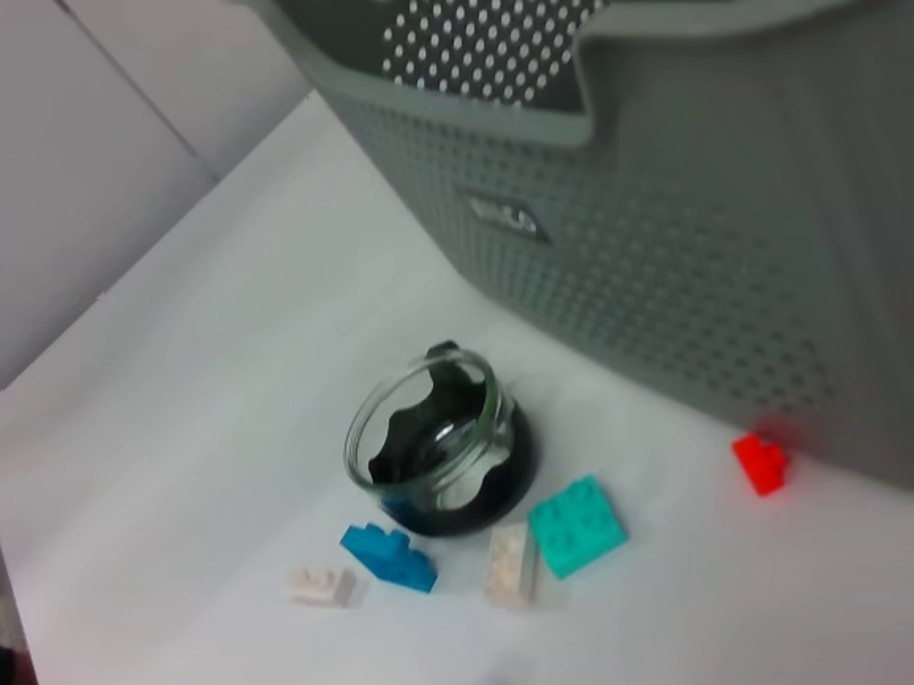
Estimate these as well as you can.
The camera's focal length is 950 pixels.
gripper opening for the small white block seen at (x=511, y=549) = 1.8 centimetres.
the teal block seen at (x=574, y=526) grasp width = 3.1 centimetres.
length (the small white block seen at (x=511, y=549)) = 3.3 centimetres.
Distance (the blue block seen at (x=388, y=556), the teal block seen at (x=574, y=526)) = 7.9 centimetres.
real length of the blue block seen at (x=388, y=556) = 3.9 centimetres.
